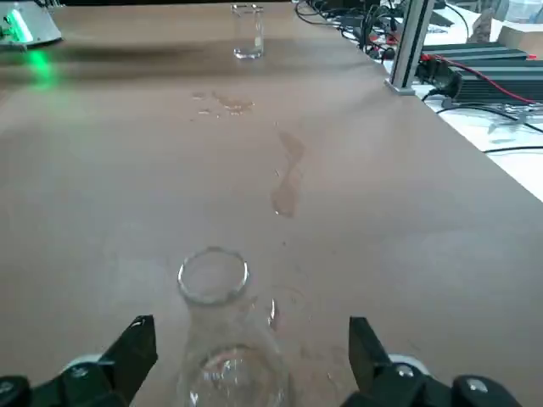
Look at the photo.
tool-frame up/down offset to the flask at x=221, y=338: 78 mm down
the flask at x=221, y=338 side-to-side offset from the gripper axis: 37 mm left
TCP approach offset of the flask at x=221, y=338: 124 mm
